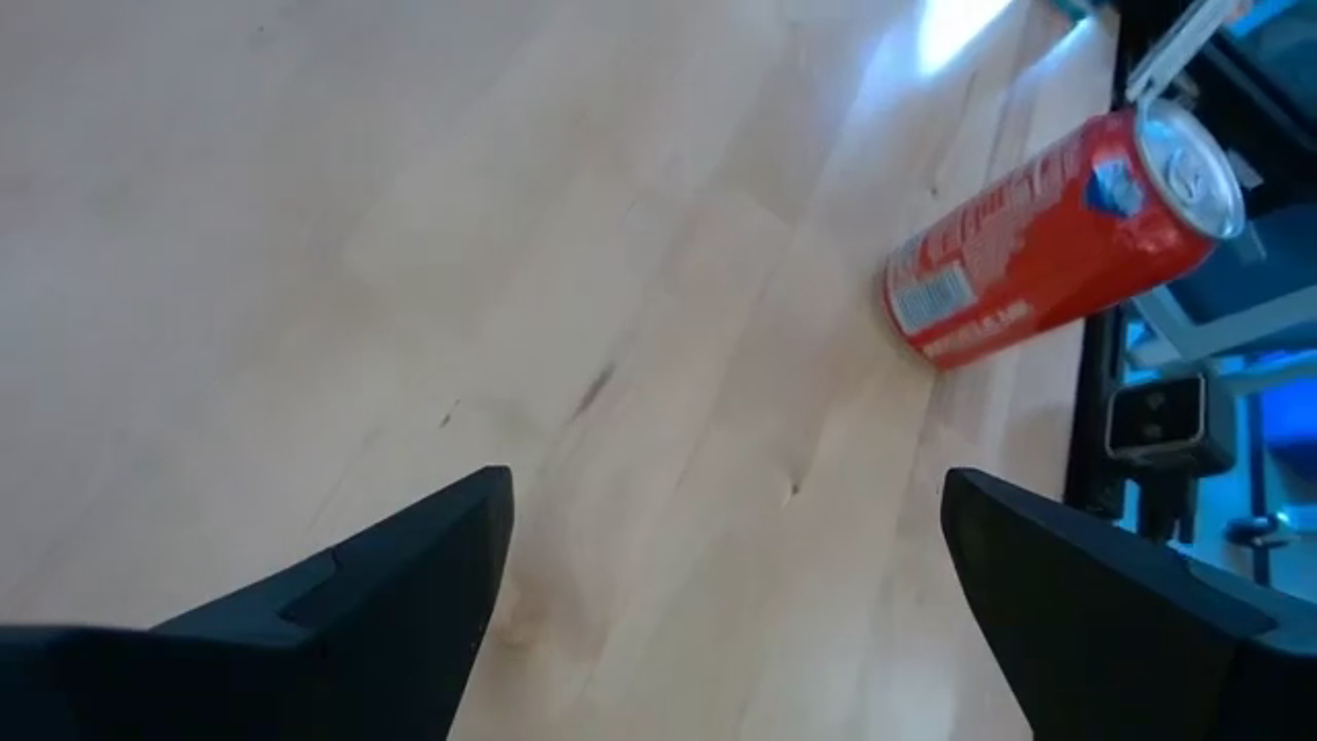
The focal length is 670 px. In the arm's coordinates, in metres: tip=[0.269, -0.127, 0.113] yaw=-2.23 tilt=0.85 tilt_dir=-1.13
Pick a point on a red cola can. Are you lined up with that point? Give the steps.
Red cola can: pixel (1104, 219)
Going straight down, the gripper lands at: (525, 567)
Error right in the image ≈ 0.156 m
Error up in the image ≈ 0.108 m
Image right, in the arm's axes = (cos(yaw), sin(yaw)) = (cos(-2.23), sin(-2.23)) = (-0.612, -0.790)
Image up, in the arm's axes = (-sin(yaw), cos(yaw)) = (0.790, -0.612)
Move = error right × image right + error up × image up = 0.156 × (-0.612, -0.790) + 0.108 × (0.790, -0.612) = (-0.010, -0.189) m
Target = tip + move = (0.269, -0.127) + (-0.010, -0.189) = (0.259, -0.316) m
Distance to move = √((-0.010)² + (-0.189)²) = 0.189 m
Lined up (within 0.02 m)? 0.189 ≥ 0.02, so no
